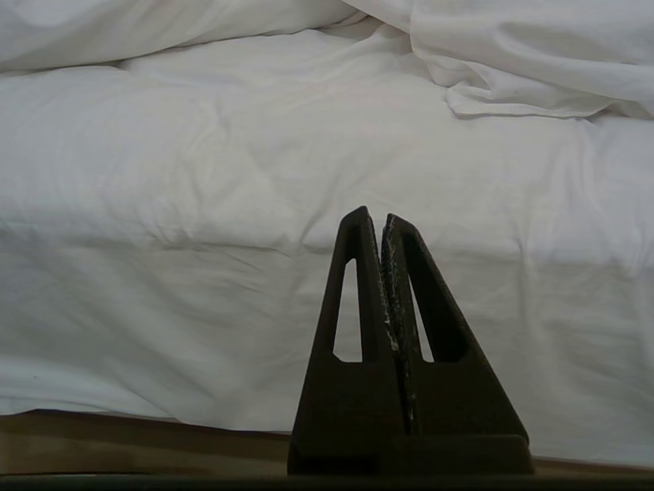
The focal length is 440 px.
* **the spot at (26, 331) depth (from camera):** 43.3 cm
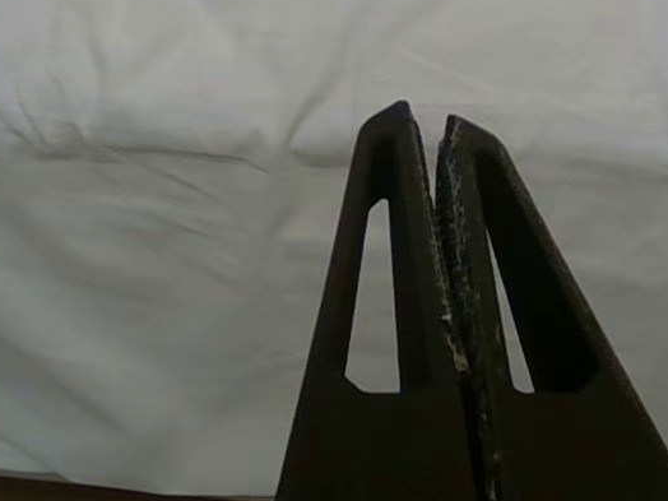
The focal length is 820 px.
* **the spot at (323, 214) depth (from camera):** 33.3 cm
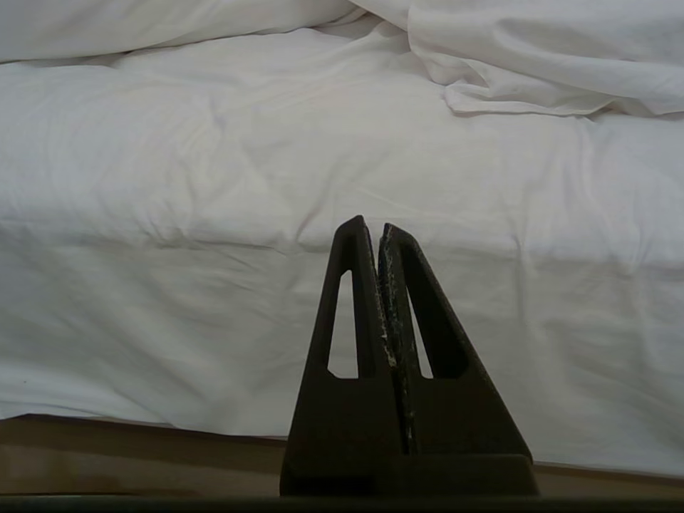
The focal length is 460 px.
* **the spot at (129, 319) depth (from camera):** 37.9 cm
